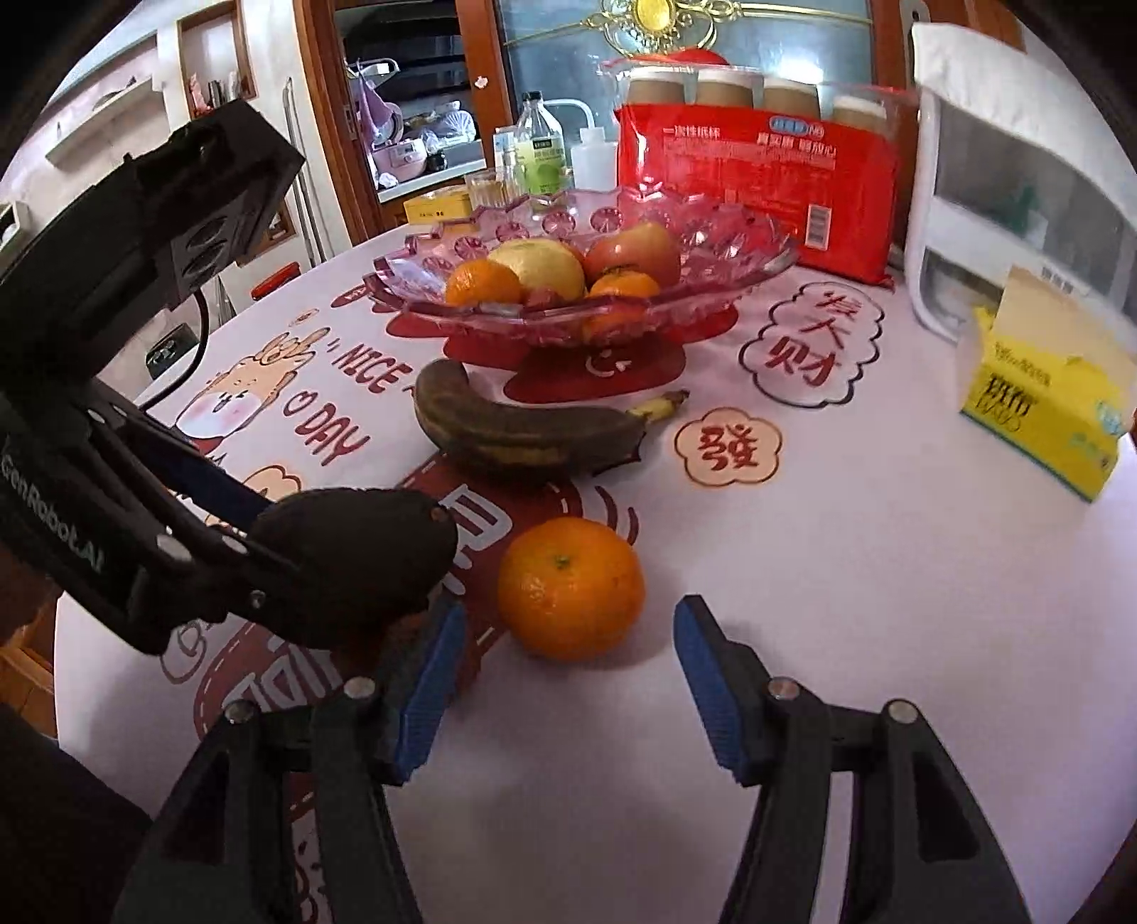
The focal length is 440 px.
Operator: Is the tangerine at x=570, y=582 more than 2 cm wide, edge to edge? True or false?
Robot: True.
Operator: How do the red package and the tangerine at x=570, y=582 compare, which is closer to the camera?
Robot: The tangerine.
